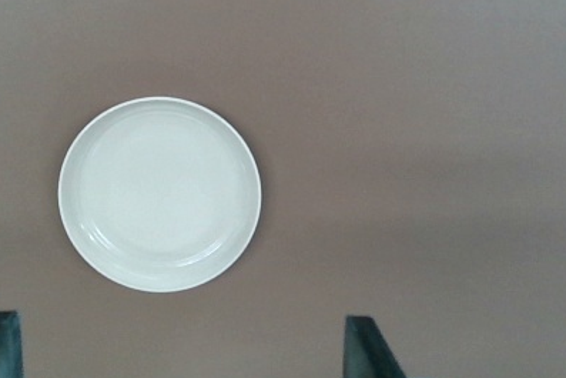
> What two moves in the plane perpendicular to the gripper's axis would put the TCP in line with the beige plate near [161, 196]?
Left 4.9 cm, down 5.7 cm.
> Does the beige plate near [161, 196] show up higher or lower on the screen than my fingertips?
Higher.
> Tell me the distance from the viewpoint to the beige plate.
Approximately 56.1 cm.
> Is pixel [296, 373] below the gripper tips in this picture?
Yes.
